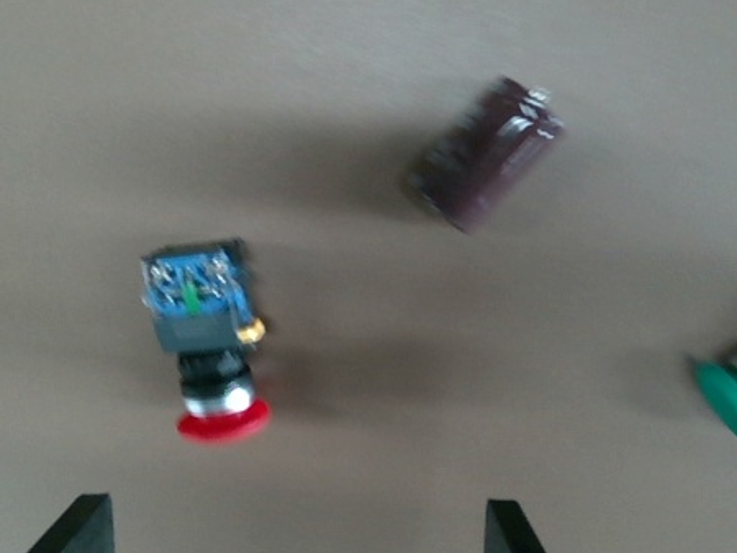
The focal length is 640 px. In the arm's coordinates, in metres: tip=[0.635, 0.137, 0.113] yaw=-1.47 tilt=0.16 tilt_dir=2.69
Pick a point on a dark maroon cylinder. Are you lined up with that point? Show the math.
Dark maroon cylinder: at (508, 131)
Where the gripper would land: (340, 355)
Offset right in the picture ~ 0.062 m
Offset up in the picture ~ 0.093 m
Picture right, in the arm's axes = (cos(yaw), sin(yaw)) = (cos(-1.47), sin(-1.47)) = (0.101, -0.995)
Picture up, in the arm's axes = (-sin(yaw), cos(yaw)) = (0.995, 0.101)
Move = offset right * picture right + offset up * picture up = 0.062 * (0.101, -0.995) + 0.093 * (0.995, 0.101) = (0.099, -0.052) m
Target = tip + move = (0.635, 0.137) + (0.099, -0.052) = (0.734, 0.085) m
Length of the move = sqrt(0.099**2 + (-0.052)**2) = 0.112 m
Lined up (within 0.02 m)? 0.112 >= 0.02, so no
